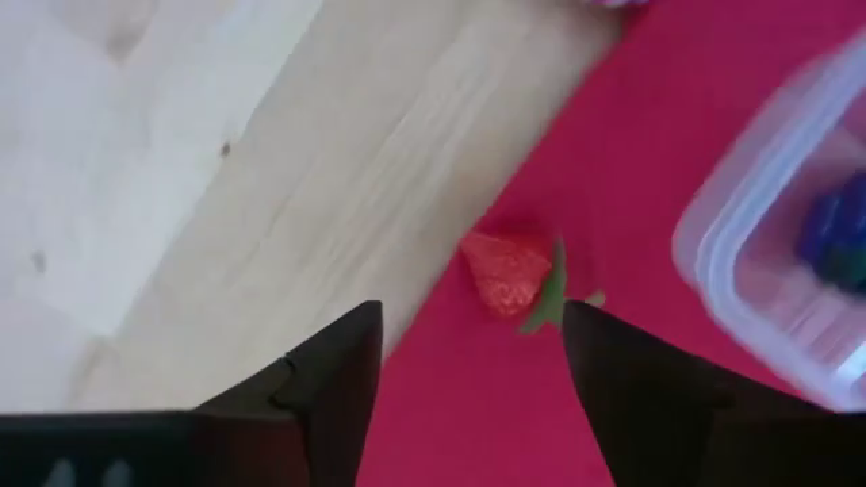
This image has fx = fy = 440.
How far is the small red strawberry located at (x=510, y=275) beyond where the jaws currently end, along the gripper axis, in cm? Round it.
roughly 5 cm

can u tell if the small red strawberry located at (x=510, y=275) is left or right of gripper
right

